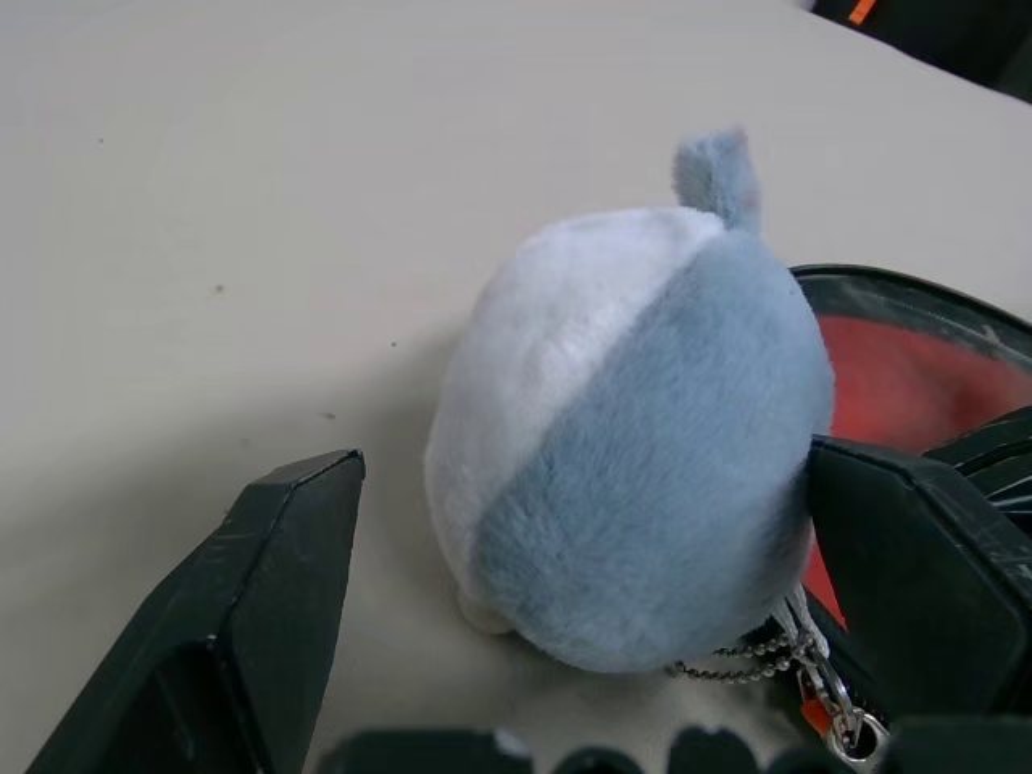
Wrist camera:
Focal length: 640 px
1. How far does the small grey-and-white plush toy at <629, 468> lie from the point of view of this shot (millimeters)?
Approximately 81 millimeters.
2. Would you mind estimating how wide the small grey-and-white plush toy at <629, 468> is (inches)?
Approximately 2.6 inches.
